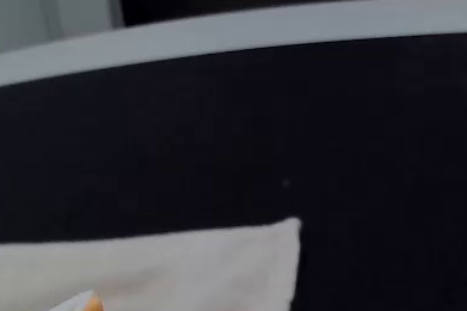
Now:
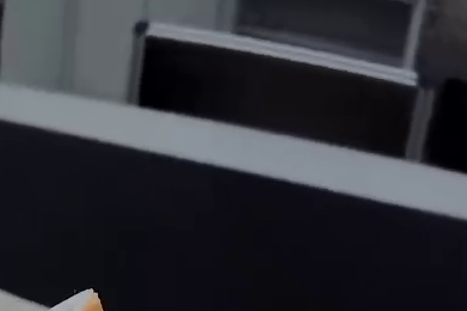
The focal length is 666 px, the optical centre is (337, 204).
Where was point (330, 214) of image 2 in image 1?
[327, 62]
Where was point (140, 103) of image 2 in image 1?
[124, 25]
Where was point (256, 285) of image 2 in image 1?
[264, 148]
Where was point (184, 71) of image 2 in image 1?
out of view
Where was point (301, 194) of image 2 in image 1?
[294, 52]
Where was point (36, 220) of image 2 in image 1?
[37, 162]
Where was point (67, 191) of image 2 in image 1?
[63, 125]
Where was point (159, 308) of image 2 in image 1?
[171, 200]
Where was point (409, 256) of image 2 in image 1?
[415, 80]
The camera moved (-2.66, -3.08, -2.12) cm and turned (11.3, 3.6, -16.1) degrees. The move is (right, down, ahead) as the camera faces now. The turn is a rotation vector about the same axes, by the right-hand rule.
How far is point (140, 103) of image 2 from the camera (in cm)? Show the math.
Same point in image 1: (124, 25)
Lens distortion: too large to triangulate
Depth: about 171.8 cm
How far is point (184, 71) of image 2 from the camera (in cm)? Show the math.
Same point in image 1: out of view, so can't triangulate
Depth: about 167.1 cm
